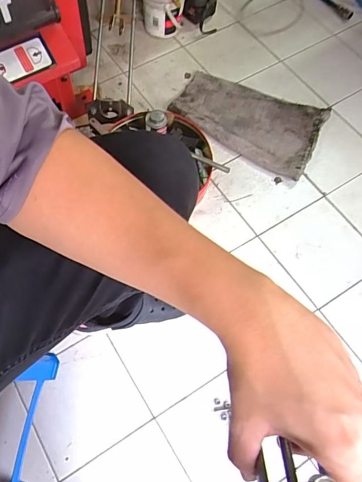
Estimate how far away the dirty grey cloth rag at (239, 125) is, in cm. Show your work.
Edge pixels: (167, 106), (315, 148)
Actual size ≈ 39.9 cm
Size in the image = sqrt((315 - 167)^2 + (148 - 106)^2) = 154 px
Focal length ≈ 360 px
Distance = focal length * actual size / size in the image = 360 * 39.9 / 154 = 93.3 cm
